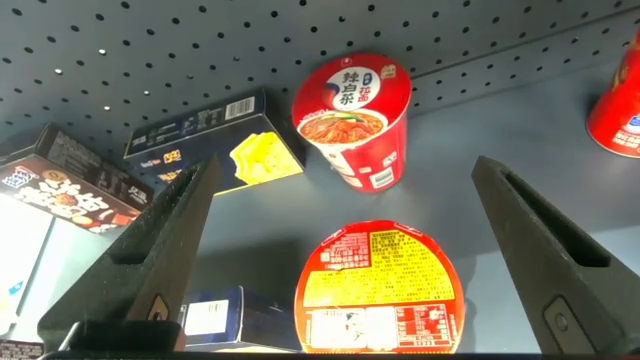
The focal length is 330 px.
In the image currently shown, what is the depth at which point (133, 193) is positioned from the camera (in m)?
0.41

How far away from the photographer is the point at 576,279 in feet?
0.24

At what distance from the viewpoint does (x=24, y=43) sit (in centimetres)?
26.5

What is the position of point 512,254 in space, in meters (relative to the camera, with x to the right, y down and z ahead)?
(0.059, 0.021, 0.099)

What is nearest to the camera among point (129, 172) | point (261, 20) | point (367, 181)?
point (261, 20)

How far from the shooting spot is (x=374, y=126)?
0.25 m

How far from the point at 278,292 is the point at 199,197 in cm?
23.5

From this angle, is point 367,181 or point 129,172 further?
point 129,172

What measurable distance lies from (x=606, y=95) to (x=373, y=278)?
25.0 cm

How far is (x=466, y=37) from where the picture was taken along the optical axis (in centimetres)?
29.2

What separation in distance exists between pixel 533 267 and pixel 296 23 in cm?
25.2

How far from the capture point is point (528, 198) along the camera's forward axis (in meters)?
0.10

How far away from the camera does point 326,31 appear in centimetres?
27.8

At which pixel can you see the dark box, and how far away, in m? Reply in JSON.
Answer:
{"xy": [215, 140], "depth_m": 0.324}

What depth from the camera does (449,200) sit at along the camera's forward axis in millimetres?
308

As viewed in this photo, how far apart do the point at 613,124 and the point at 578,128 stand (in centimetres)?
3.8

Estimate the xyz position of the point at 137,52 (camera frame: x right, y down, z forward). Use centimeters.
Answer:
(-15.8, -11.4, 28.0)

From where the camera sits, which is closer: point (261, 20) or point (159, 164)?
point (261, 20)
